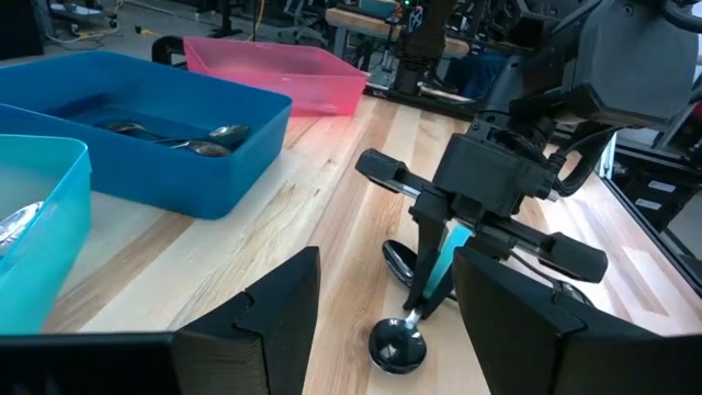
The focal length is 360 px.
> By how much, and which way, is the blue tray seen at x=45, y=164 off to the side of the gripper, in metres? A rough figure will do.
Left by 0.23m
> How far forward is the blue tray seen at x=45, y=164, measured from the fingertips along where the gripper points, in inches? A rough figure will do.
6in
